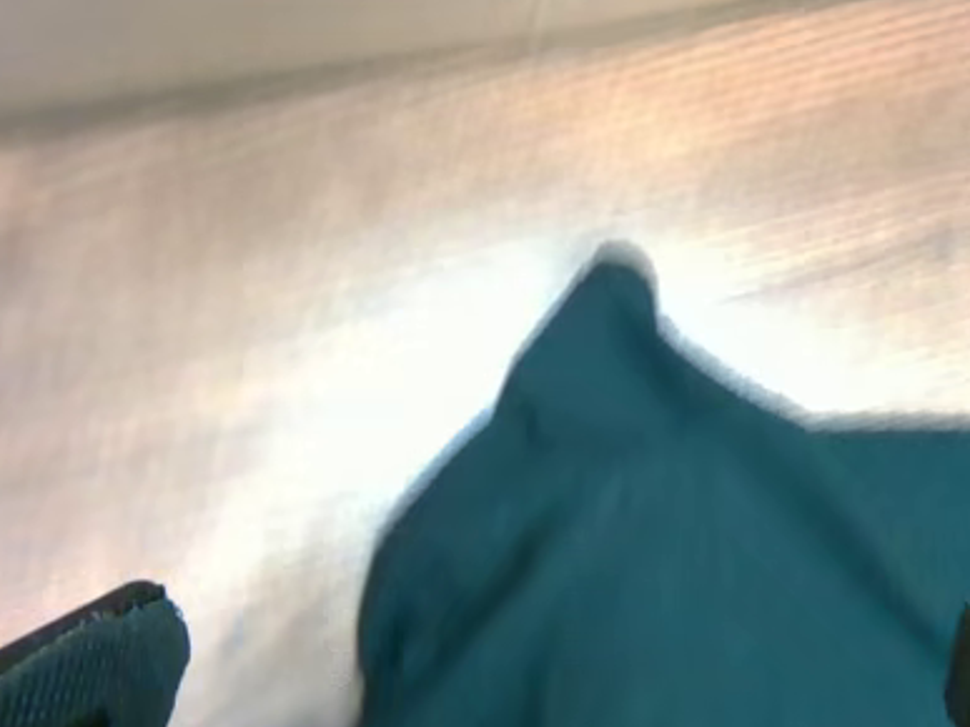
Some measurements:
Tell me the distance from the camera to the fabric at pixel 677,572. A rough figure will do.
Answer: 364 mm.
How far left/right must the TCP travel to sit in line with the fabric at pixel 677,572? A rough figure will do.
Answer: Right 50 mm.
